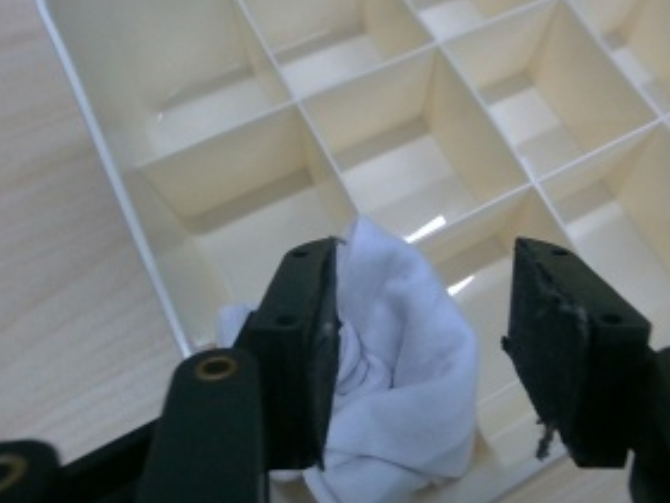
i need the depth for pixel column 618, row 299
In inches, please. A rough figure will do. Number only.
3
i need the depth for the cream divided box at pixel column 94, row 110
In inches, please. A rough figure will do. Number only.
6
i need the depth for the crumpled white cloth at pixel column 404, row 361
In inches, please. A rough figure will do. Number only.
6
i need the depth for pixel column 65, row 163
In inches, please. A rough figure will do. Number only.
9
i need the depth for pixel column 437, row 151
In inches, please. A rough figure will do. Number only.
9
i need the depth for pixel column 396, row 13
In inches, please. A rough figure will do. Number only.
8
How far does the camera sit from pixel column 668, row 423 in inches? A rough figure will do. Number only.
2
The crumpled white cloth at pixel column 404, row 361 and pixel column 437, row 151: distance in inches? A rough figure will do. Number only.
4
